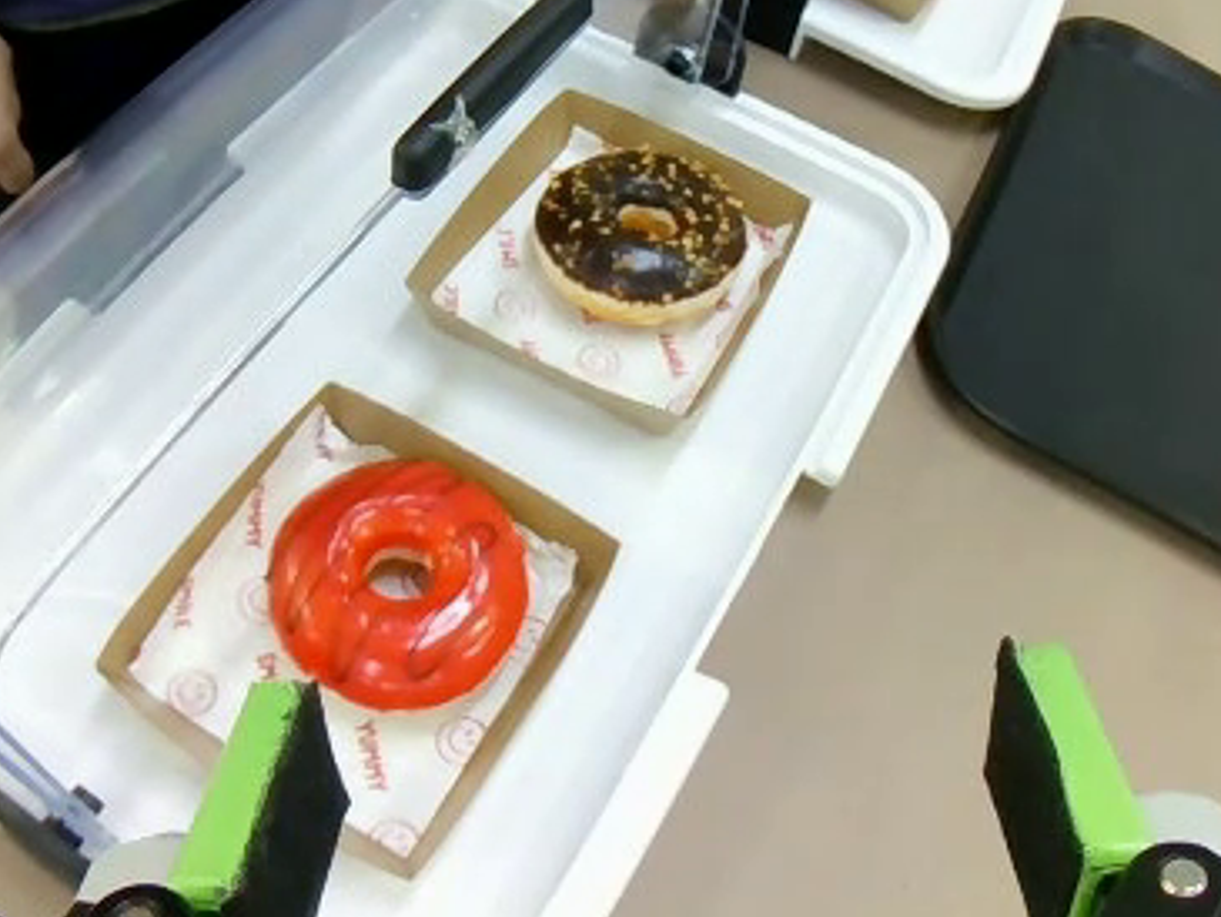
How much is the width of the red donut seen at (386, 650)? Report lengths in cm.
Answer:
8.7
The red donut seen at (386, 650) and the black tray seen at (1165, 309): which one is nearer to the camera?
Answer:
red donut
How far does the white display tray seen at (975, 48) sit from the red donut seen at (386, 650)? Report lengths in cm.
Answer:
48.5
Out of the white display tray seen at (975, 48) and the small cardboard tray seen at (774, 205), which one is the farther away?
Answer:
white display tray
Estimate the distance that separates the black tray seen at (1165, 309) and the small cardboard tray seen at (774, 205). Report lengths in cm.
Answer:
21.7
